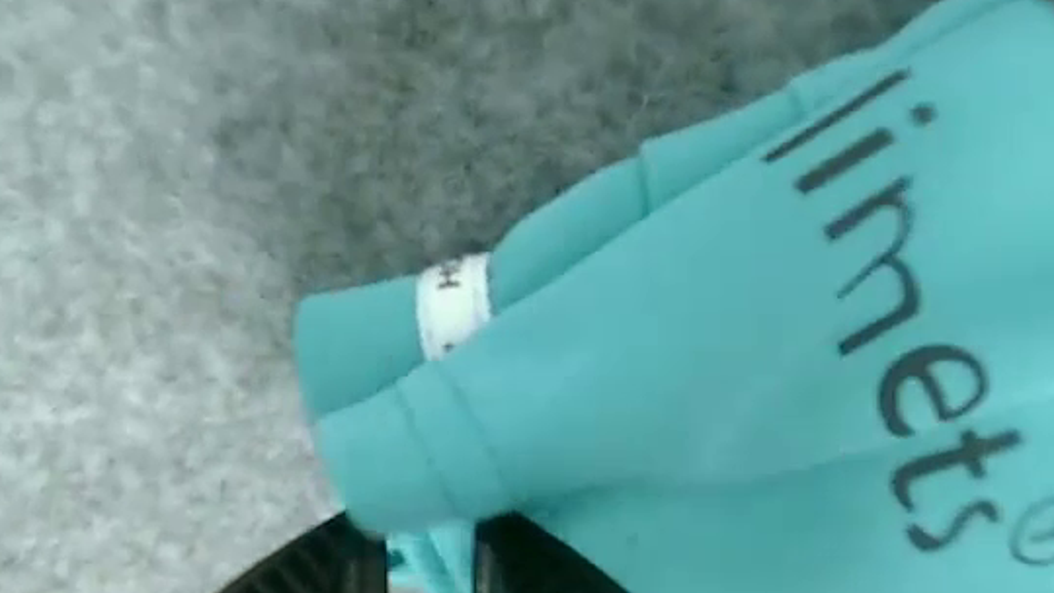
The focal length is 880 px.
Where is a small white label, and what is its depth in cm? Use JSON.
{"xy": [453, 303], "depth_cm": 12.1}
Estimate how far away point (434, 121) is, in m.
0.125
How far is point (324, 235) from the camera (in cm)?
13.1
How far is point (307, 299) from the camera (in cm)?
12.7
